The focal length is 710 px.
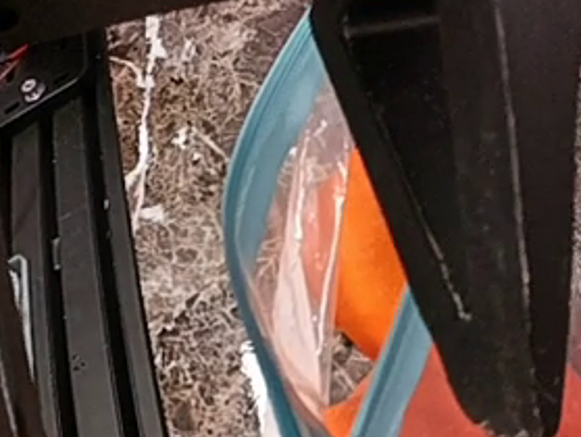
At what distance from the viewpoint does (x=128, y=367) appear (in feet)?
0.907

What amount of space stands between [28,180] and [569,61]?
13.45 inches

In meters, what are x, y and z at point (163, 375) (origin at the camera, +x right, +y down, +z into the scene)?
(-0.049, 0.059, 0.265)

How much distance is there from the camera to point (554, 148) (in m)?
0.060

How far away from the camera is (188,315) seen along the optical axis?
0.902 ft

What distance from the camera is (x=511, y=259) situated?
0.208ft

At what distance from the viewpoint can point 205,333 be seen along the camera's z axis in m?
0.267

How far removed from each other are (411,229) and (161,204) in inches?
9.31

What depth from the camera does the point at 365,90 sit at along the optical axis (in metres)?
0.095

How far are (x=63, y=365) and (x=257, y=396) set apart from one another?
99 millimetres

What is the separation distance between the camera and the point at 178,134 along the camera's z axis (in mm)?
333

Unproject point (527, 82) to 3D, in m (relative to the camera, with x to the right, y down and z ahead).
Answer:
(0.020, -0.012, 0.059)

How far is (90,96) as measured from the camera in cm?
37.9

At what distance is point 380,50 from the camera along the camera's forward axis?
3.80 inches

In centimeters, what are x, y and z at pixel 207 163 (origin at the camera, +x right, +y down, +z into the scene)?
(-3.7, -2.5, 31.5)

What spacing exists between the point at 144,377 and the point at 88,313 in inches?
1.83

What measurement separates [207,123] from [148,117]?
38 mm
